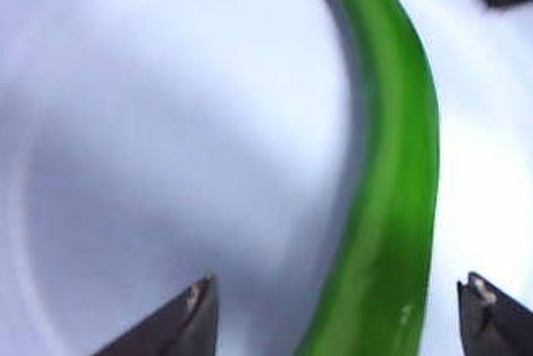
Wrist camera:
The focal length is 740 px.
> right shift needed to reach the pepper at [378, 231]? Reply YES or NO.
YES
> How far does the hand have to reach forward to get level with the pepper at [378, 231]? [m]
Estimated 0.083 m.
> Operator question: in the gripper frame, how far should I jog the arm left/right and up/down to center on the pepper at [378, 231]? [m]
Move the gripper 0.011 m to the right and 0.028 m down.
